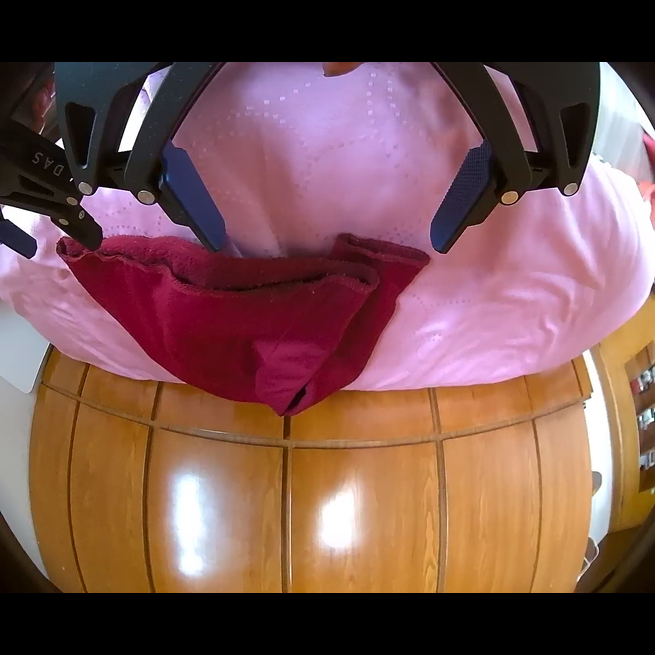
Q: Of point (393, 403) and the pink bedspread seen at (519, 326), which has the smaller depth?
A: pink bedspread seen at (519, 326)
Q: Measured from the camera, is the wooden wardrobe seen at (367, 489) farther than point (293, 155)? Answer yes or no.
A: yes
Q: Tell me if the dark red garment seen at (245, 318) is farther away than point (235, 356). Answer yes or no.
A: no
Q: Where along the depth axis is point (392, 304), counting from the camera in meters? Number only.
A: 0.279
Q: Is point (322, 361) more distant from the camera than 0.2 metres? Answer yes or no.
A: yes
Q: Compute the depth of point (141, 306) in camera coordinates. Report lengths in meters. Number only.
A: 0.244
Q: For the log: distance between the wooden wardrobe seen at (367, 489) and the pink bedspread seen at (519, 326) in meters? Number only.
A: 0.442
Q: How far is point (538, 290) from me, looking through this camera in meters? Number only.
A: 0.261
